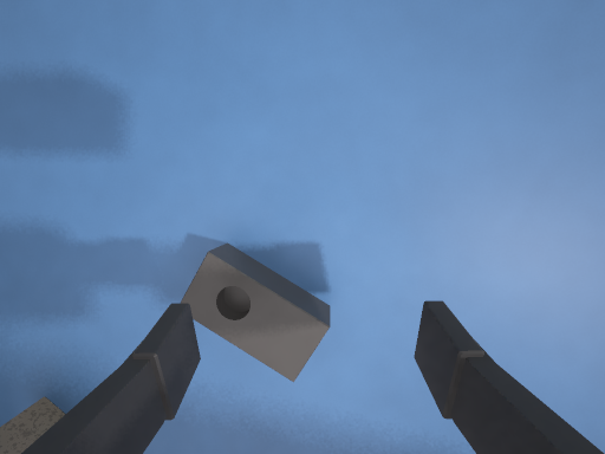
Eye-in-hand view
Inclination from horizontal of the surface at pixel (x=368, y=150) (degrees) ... 0
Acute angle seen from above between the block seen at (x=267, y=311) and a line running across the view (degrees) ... 31
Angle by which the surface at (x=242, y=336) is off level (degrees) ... 0
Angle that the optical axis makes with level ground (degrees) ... 81
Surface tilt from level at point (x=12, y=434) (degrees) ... 90
